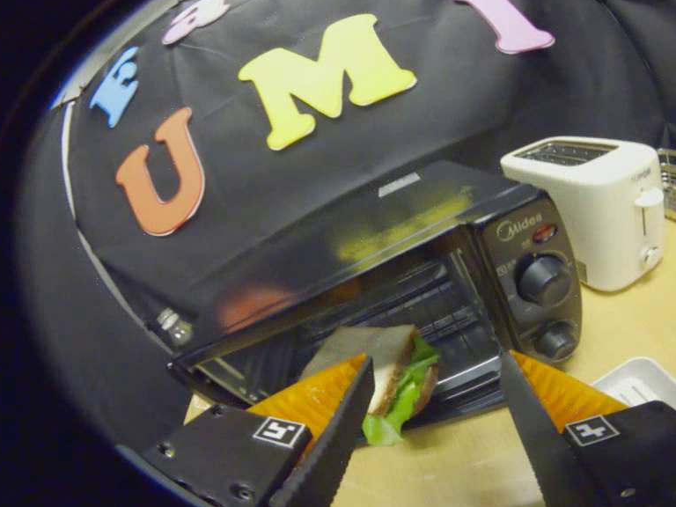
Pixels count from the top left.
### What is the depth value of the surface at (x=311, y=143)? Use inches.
21.5 inches

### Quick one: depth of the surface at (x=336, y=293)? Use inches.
6.5 inches

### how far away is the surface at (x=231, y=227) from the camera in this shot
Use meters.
0.621 meters

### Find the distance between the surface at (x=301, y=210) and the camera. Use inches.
23.2 inches

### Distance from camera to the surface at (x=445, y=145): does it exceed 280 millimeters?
yes

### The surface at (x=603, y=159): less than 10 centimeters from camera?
no

